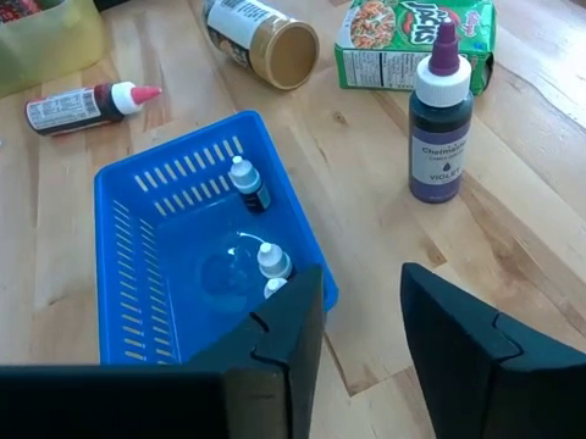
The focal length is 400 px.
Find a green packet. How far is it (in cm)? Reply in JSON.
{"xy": [414, 39], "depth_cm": 30.9}
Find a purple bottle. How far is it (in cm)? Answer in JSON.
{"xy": [440, 120], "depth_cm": 21.0}
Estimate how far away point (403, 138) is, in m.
0.308
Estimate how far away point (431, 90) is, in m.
0.200
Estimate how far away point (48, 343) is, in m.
0.256
